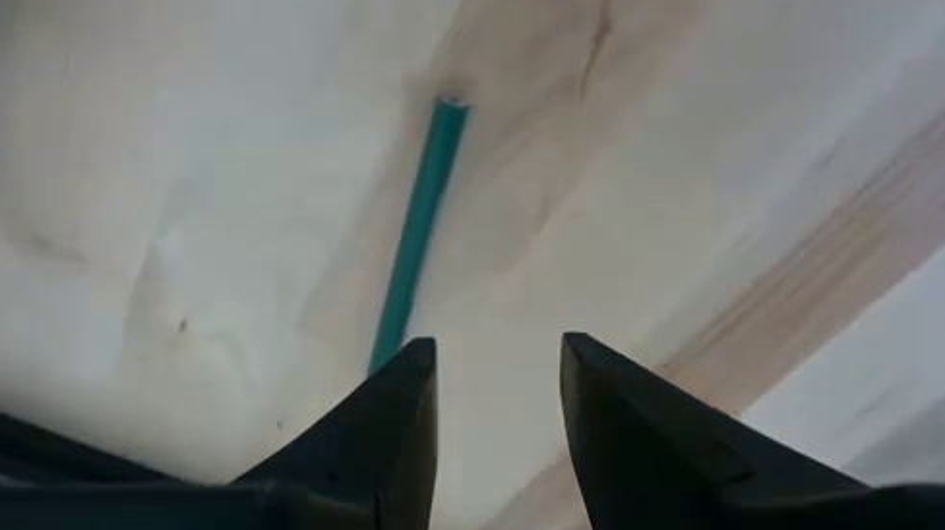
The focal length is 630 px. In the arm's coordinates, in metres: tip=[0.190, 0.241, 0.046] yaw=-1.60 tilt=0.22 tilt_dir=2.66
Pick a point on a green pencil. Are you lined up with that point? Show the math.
Green pencil: at (417, 231)
Spot straight below the gripper: (500, 213)
Offset right in the picture ≈ -0.021 m
Offset up in the picture ≈ -0.006 m
Picture right, in the arm's axes = (cos(yaw), sin(yaw)) = (cos(-1.60), sin(-1.60)) = (-0.029, -1.000)
Picture up, in the arm's axes = (-sin(yaw), cos(yaw)) = (1.000, -0.029)
Move = offset right × picture right + offset up × picture up = -0.021 × (-0.029, -1.000) + (-0.006) × (1.000, -0.029) = (-0.005, 0.021) m
Target = tip + move = (0.190, 0.241) + (-0.005, 0.021) = (0.185, 0.262) m
Length of the move = √((-0.005)² + 0.021²) = 0.022 m
Lined up (within 0.02 m)? 0.022 ≥ 0.02, so no
